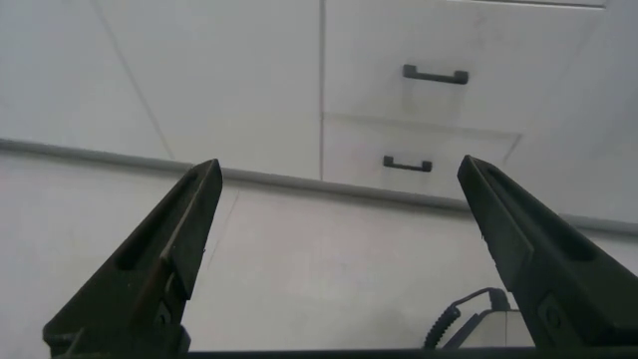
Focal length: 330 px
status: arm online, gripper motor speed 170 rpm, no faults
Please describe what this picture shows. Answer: Two black gripper fingers are open in front of a plain white cabinet front with two dark handles, above a pale floor with a dark coiled cable near the lower right.
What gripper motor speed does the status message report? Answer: The reported gripper motor speed is 170 rpm.
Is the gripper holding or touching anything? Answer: No, the gripper's fingers are open with nothing between them.
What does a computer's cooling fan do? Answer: It moves air through the computer to keep its parts from overheating.
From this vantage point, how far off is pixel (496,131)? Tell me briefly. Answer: Close to 63.0 cm.
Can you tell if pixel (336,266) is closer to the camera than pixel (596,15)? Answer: no
